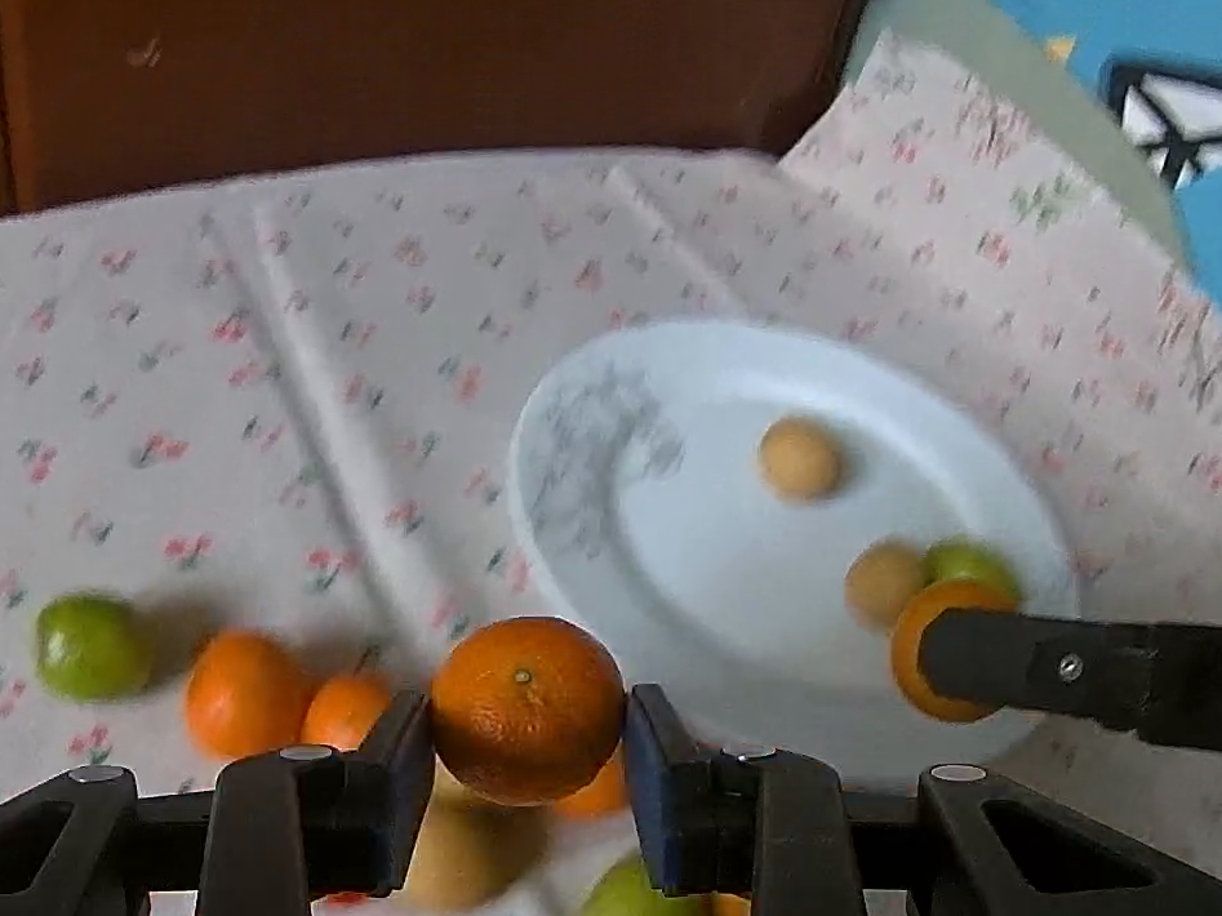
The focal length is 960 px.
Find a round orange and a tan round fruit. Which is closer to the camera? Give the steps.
Round orange: at (244, 696), depth: about 21.2 cm
Tan round fruit: at (889, 574), depth: about 27.4 cm
Compare the depths: 21.2 < 27.4
Closer: round orange
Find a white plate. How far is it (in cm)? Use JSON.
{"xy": [645, 515], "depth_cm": 30.5}
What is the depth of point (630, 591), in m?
0.274
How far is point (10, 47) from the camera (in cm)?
32.1
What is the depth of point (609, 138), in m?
0.480
